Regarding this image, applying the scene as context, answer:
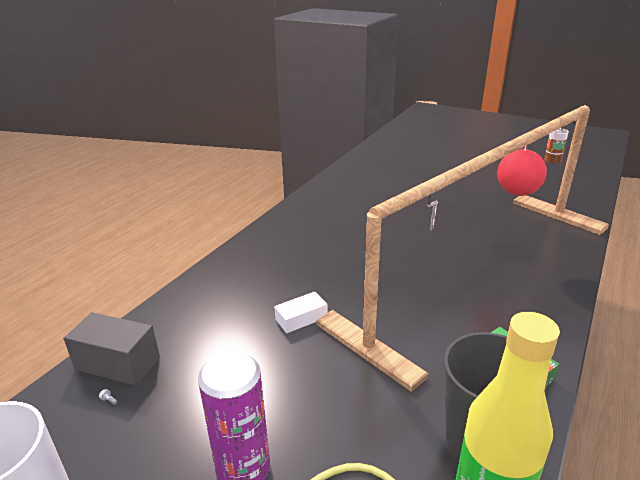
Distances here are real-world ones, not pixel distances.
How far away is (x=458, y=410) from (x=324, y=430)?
5.97 inches

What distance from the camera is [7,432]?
0.478 m

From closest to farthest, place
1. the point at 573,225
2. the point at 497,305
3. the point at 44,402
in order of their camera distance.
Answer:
the point at 44,402 < the point at 497,305 < the point at 573,225

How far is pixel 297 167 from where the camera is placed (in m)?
2.150

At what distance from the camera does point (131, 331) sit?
614mm

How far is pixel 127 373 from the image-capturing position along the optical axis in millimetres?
603

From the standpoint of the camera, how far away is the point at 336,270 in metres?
0.805

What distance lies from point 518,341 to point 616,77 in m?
2.535

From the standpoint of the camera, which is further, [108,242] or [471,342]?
[108,242]

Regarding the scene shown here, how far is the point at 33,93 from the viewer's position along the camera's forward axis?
124.47 inches

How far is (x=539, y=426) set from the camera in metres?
0.362

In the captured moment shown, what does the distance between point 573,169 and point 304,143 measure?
1.316m

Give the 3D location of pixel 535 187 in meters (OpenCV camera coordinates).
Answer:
(0.304, -0.074, 0.739)

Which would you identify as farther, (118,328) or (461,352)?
(118,328)

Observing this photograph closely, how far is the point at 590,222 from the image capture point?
2.932 ft

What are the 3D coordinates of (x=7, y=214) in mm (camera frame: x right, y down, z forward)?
(-1424, -116, 2387)

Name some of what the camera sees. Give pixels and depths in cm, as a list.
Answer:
- box [112,348]: 59.0 cm
- can [235,416]: 43.7 cm

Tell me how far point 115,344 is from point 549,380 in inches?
19.50
